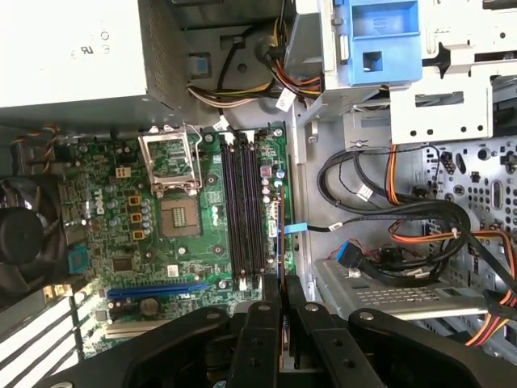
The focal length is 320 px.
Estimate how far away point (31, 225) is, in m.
0.251
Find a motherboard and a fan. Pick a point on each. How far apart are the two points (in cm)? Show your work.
Motherboard: pixel (158, 259), depth ≈ 34.6 cm
Fan: pixel (33, 240), depth ≈ 25.3 cm
Gap across the image ≈ 7.9 cm
Depth gap = 34.6 - 25.3 = 9.3 cm
Straight-line distance = sqrt(gap across the image^2 + depth gap^2) = sqrt(7.9^2 + 9.3^2) = 12.2 cm
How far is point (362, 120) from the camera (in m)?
0.290
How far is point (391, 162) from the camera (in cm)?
28.7
